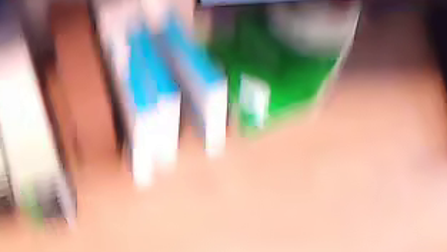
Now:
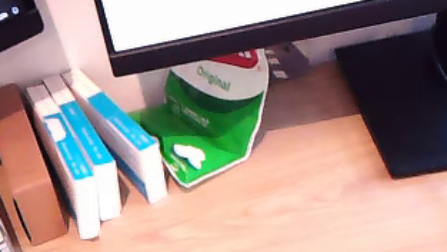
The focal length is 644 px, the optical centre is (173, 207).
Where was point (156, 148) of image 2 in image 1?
[223, 89]
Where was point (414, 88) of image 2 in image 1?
out of view
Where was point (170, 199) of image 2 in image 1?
[229, 142]
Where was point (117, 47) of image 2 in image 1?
out of view
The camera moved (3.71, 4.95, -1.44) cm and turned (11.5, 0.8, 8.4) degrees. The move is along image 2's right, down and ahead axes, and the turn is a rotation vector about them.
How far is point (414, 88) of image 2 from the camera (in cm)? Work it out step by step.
In image 1: out of view, so can't triangulate
Depth ≈ 53.6 cm
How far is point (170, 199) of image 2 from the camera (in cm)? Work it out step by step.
In image 1: (229, 142)
Lens distortion: small
Without the rotation = (229, 142) rotated by (-11.5, -0.8, -8.4) degrees = (219, 264)
Parallax in y = 264 - 199 = 65 px
Pixels from centre = 264 - 207 = 57 px
Depth = (focal length · move down - pixels from centre · move ahead) / parallax = (644 · 4.95 - 57 · (-1.44)) / 65 = (3187.8 - (-82.08)) / 65 = 3269.88 / 65 = 50.3 cm
